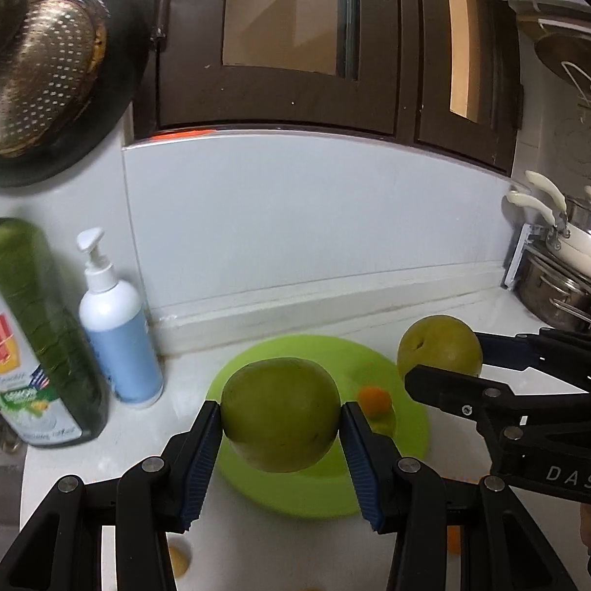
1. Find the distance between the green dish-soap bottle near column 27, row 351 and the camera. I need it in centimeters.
It's 17 cm away.
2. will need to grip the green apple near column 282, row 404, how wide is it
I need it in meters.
I'd put it at 0.05 m.
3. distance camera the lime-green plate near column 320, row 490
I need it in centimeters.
Looks like 22 cm.
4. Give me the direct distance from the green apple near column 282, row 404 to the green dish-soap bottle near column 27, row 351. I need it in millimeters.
I'd say 205 mm.
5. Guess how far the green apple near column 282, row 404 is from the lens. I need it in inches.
I'd estimate 4 in.
